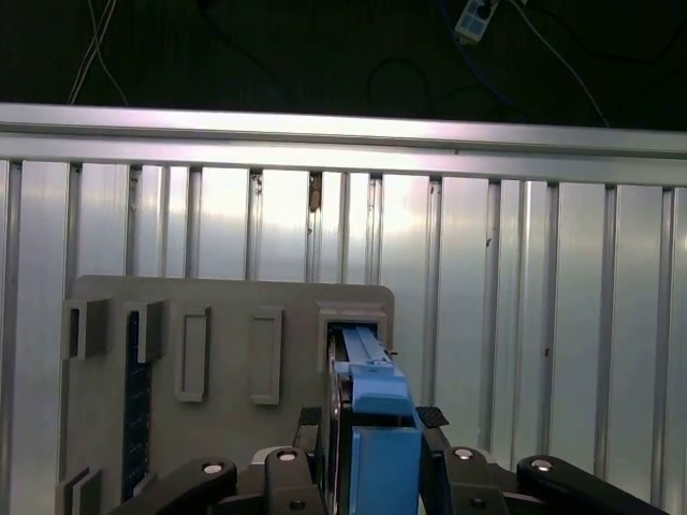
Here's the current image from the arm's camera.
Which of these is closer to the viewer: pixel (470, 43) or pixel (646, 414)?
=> pixel (646, 414)
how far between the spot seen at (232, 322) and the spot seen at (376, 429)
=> roughly 16.8 cm
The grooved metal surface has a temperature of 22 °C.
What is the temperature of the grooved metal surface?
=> 22 °C
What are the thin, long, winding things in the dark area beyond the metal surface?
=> Cables
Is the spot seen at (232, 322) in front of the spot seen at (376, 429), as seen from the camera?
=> no
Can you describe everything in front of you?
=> My black gripper is holding a blue and black part at a raised slot on a grey board, which has several other raised rectangular holders. The board rests on a silvery metal surface with long parallel grooves. Beyond the metal edge it is dark, with some cables and a small pale device visible.
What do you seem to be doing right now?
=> I seem to be inserting a blue and black part into a slot on a board, or pulling it out.
